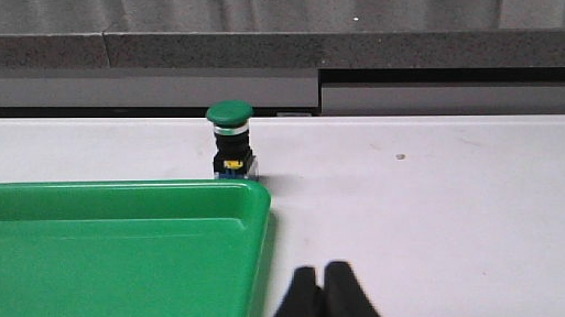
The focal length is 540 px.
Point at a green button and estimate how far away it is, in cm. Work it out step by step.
Position in the image: (227, 112)
Endpoints: (206, 113), (252, 113)
Size in pixels = 252 - 206 = 46 px
Real size ≈ 3.7 cm
Distance = focal length × real size / size in pixels = 540 × 3.7 / 46 = 43.4 cm
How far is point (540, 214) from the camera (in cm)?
43.8
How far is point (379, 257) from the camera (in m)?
0.397
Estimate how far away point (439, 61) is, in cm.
56.2
